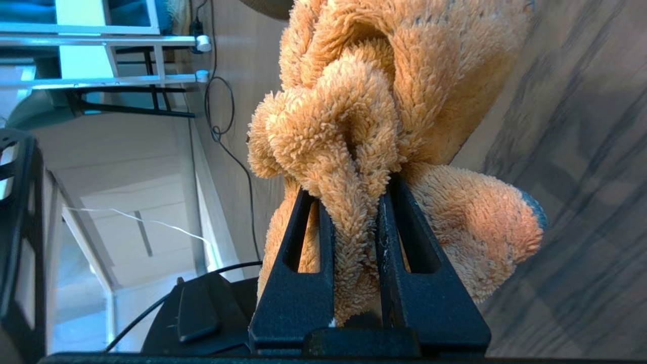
Input: Measured from the camera, is the surface at (x=570, y=193) farther than the surface at (x=345, y=241)? (yes/no)
Output: yes
Input: Are the camera and the surface at (x=594, y=211) separated by more than 40 centimetres? (yes/no)
Output: no
Input: How far into the scene is the surface at (x=336, y=201), counting from the camera in cm?
Output: 9.2 centimetres
Input: Quick check: how far is the surface at (x=610, y=275) from the surface at (x=570, y=193) in cm?
Output: 4.7 centimetres
Input: The surface at (x=610, y=275) nearer to the lens than the surface at (x=390, y=261)? (yes/no)
Output: no
Input: Taking 20 centimetres as the threshold, is the surface at (x=466, y=37) beyond it from the camera? (yes/no)
Output: no
